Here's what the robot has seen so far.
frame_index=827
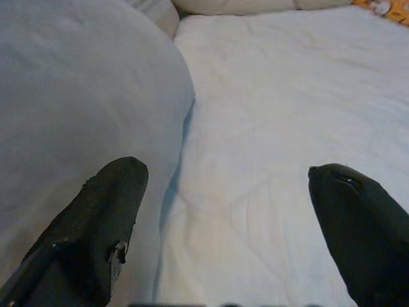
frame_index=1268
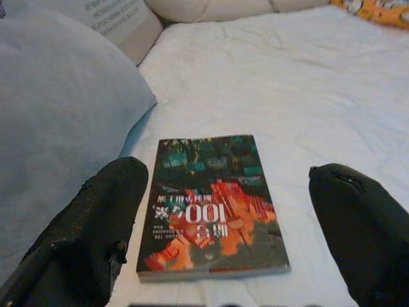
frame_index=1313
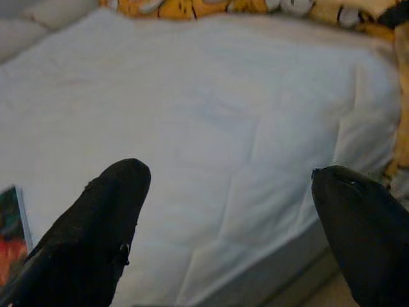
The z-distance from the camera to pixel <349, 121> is 40.5 centimeters.
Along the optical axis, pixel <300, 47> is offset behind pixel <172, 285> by 16.9 centimeters.
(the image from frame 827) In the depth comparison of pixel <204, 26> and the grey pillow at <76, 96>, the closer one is the grey pillow at <76, 96>.
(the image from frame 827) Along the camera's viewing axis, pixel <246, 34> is 78.0 centimeters out.
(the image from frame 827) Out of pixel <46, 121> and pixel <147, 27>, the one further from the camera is pixel <147, 27>.
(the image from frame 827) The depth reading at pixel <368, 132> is 38.9 centimeters.
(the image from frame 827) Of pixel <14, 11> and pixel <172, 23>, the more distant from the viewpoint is pixel <172, 23>.
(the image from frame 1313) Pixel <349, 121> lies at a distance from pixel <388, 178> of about 15.5 centimeters.
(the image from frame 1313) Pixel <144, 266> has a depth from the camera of 33.8 centimeters.
